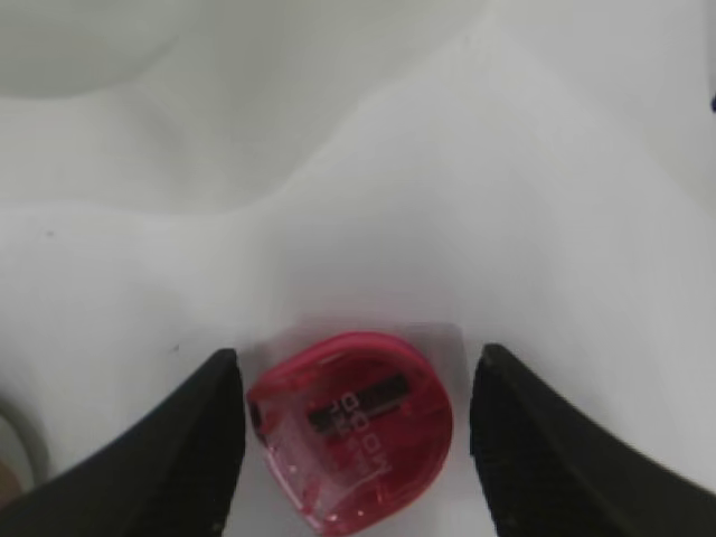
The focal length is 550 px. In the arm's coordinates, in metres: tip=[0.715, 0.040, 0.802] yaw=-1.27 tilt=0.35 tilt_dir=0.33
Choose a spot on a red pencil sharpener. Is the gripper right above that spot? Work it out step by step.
Red pencil sharpener: at (349, 427)
Spot straight below the gripper: (354, 362)
Error right in the picture ≈ 0.000 m
Error up in the picture ≈ -0.011 m
Picture right, in the arm's axes = (cos(yaw), sin(yaw)) = (cos(-1.27), sin(-1.27)) = (0.296, -0.955)
Picture up, in the arm's axes = (-sin(yaw), cos(yaw)) = (0.955, 0.296)
Move = error right × picture right + error up × picture up = 0.000 × (0.296, -0.955) + (-0.011) × (0.955, 0.296) = (-0.011, -0.003) m
Goal = tip + move = (0.715, 0.040) + (-0.011, -0.003) = (0.704, 0.037) m
Length of the move = √((-0.011)² + (-0.003)²) = 0.011 m
Lined up (within 0.02 m)? 0.011 < 0.02, so yes
